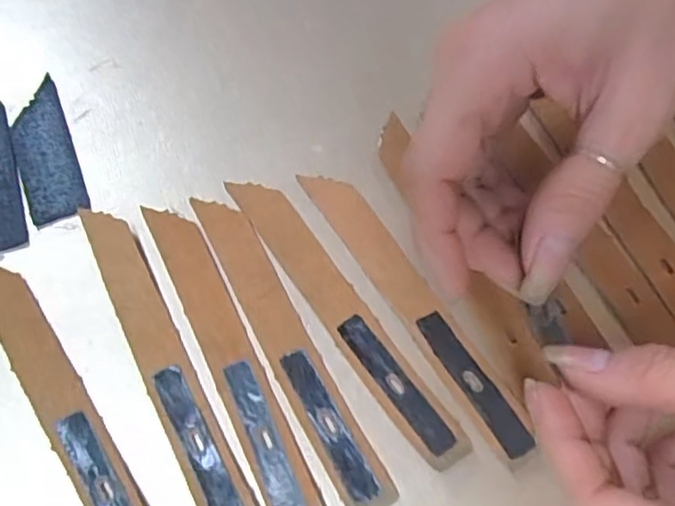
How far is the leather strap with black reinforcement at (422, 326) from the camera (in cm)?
23.7
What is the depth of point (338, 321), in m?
0.233
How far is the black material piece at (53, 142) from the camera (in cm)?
26.5
